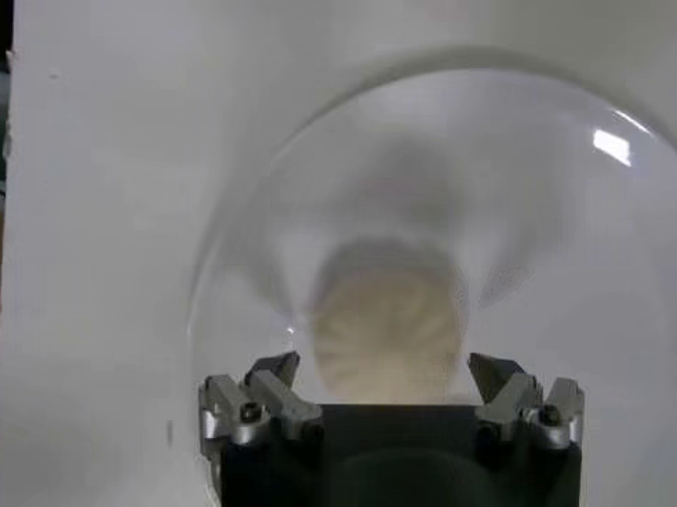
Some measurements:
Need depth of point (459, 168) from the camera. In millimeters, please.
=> The range from the camera to point (459, 168) is 247 millimeters.
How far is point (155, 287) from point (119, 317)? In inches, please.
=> A straight line from point (155, 287) to point (119, 317) would be 1.0 inches long.
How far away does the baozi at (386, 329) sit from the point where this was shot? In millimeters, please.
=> Seen from the camera, the baozi at (386, 329) lies at a depth of 268 millimeters.
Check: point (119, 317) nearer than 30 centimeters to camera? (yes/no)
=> Yes.
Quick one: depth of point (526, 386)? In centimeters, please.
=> The depth of point (526, 386) is 16.9 centimeters.
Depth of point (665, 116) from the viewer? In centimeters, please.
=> The z-distance from the camera to point (665, 116) is 25.9 centimeters.
